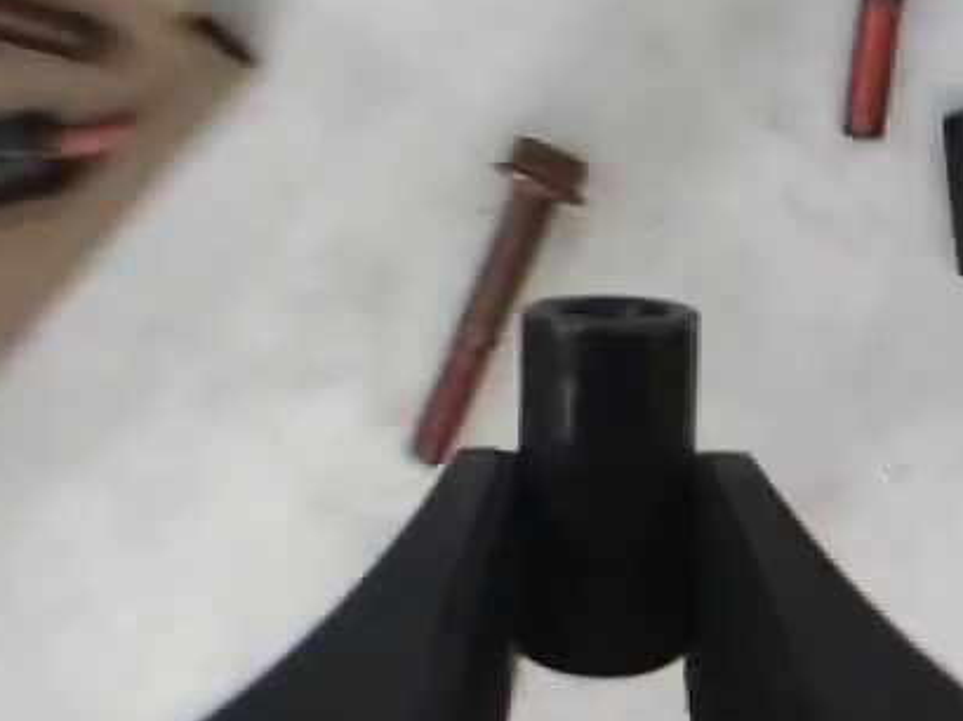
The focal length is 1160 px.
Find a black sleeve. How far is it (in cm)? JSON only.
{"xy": [610, 382], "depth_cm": 10.9}
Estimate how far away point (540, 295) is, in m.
0.244
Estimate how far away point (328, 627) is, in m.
0.082
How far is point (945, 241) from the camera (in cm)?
24.2
